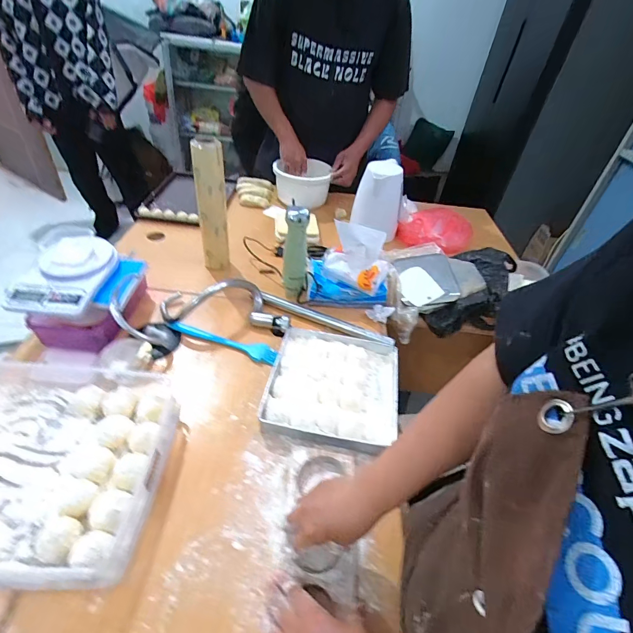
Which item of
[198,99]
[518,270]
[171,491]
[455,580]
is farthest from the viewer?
[198,99]

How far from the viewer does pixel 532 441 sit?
8.30 inches

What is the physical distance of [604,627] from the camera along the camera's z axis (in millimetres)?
157

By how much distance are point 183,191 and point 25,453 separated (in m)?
0.873

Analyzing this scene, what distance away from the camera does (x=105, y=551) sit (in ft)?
1.442

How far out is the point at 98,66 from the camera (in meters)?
1.514

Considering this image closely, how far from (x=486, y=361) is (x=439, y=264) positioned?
1.909 ft

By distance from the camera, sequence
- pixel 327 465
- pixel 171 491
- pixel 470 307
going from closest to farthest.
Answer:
pixel 171 491 < pixel 327 465 < pixel 470 307

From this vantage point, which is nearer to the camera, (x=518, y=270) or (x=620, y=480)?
(x=620, y=480)

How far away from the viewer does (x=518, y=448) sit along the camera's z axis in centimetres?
21.8

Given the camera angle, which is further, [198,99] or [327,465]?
[198,99]

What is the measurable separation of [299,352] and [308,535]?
35.0 cm

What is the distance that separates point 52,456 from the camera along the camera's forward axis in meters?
0.536

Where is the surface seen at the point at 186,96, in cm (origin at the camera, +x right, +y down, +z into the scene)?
(-73.8, -125.0, 206.2)

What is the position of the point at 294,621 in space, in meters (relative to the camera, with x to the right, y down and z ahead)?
(-0.023, 0.324, 0.386)

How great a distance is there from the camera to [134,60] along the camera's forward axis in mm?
1849

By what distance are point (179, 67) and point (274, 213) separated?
4.726ft

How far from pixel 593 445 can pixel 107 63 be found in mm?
2049

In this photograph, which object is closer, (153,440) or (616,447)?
(616,447)

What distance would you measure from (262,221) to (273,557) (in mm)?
920

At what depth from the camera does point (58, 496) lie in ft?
1.629

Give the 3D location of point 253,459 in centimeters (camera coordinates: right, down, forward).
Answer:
(-9.9, 22.6, 57.3)

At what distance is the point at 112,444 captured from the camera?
54.4 centimetres
